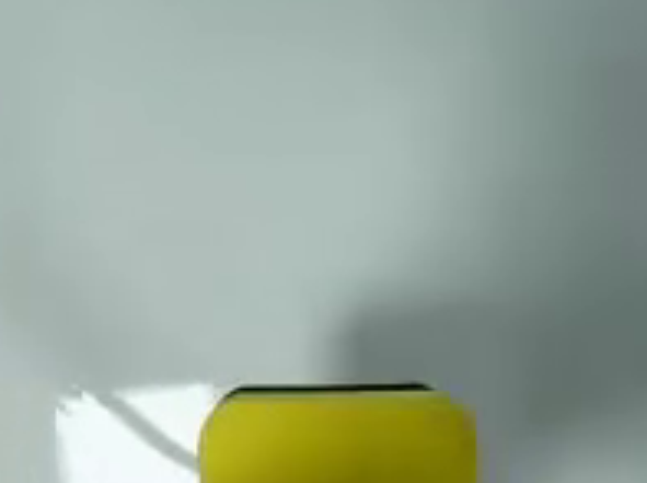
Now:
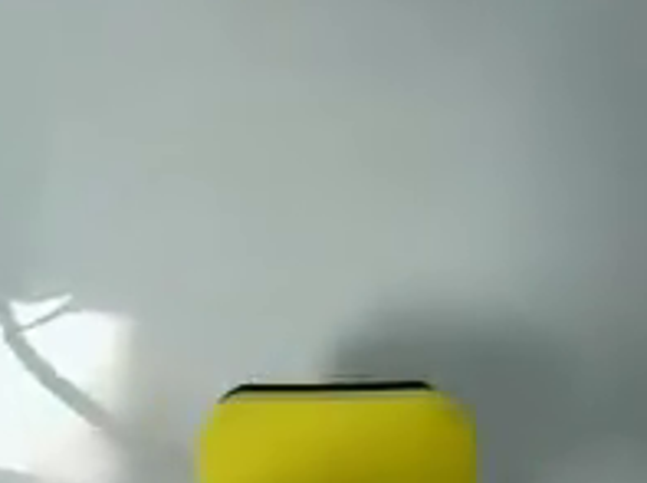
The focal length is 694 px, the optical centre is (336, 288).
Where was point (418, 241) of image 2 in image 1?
out of view
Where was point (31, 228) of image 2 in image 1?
out of view
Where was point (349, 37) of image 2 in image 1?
out of view
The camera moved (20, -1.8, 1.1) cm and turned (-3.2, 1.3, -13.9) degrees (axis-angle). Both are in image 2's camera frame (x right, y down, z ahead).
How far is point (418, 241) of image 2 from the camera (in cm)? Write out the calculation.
Match in image 1: out of view, so can't triangulate
Estimated depth ≈ 18.1 cm
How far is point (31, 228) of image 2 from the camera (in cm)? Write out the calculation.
Match in image 1: out of view, so can't triangulate
Estimated depth ≈ 18.3 cm
